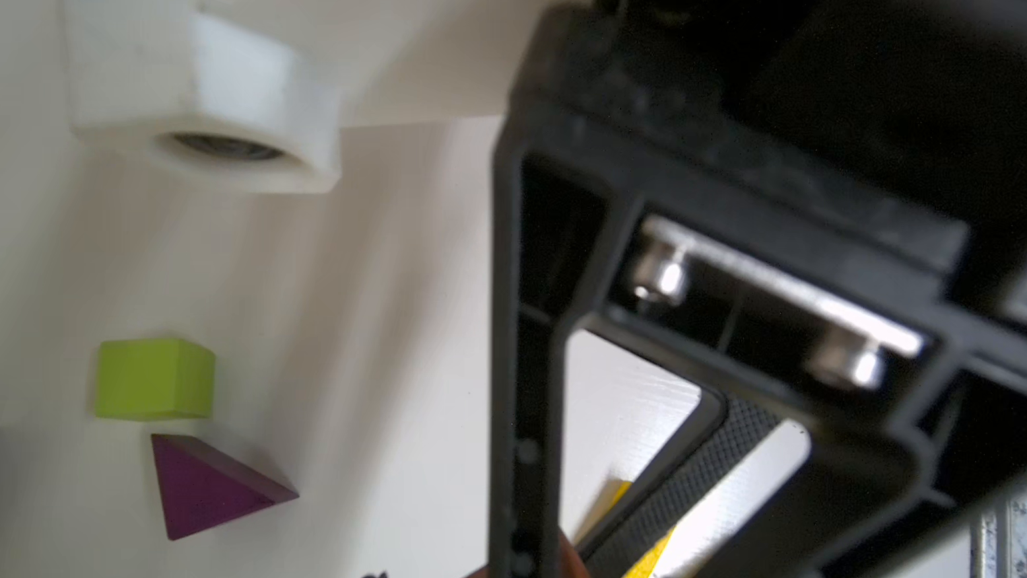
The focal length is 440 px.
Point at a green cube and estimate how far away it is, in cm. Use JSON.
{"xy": [156, 376], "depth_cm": 18.5}
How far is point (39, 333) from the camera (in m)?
0.208
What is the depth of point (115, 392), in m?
0.183
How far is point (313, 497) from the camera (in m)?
0.211
